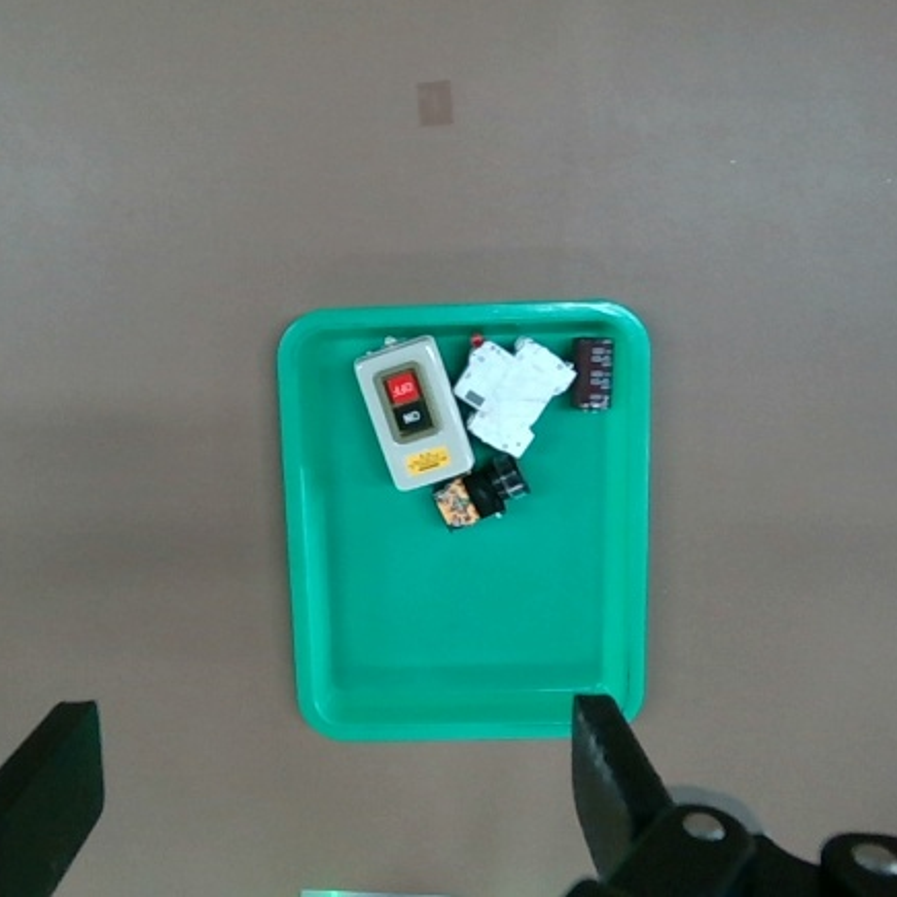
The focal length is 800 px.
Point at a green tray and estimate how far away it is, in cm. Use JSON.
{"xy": [344, 669], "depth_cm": 63.5}
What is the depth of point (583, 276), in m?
0.579
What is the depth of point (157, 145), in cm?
57.2
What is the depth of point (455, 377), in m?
0.582
